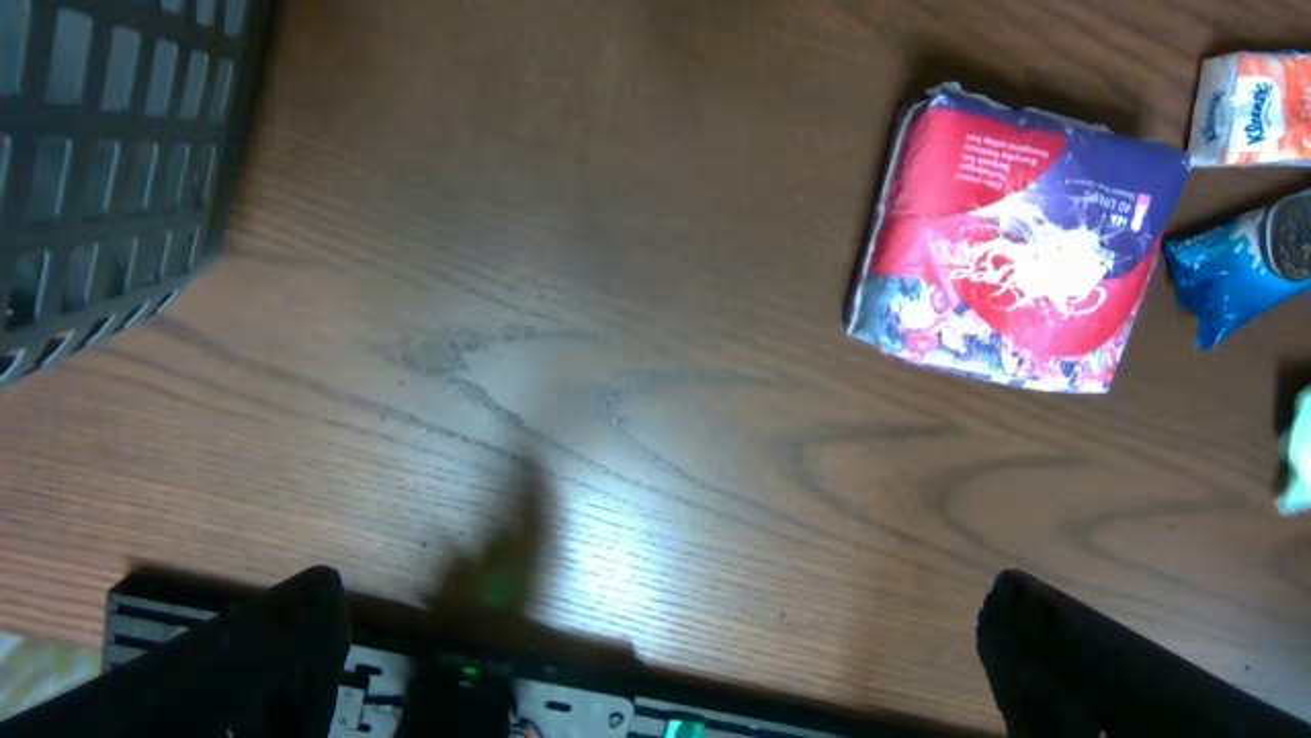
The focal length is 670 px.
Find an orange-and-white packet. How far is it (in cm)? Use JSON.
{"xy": [1250, 132], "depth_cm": 32.2}
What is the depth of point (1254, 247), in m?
0.341
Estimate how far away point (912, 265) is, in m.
0.309
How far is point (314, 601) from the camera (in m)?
0.087
